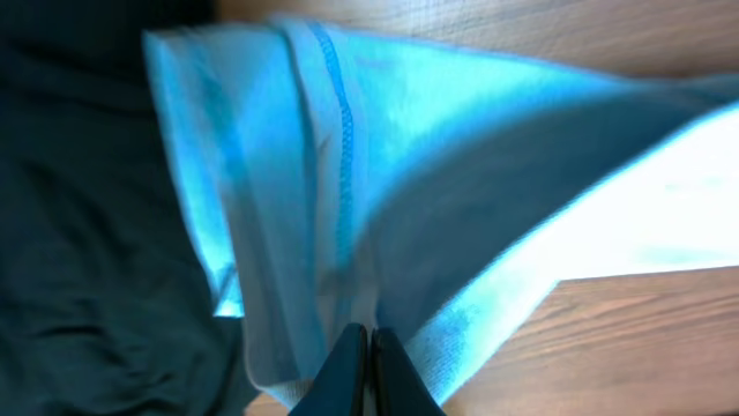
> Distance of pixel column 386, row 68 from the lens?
182 mm
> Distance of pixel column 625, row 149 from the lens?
210 mm
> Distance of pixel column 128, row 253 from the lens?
216 mm
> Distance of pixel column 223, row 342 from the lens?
268 mm
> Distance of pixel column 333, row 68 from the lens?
177 mm
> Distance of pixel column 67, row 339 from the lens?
245 mm
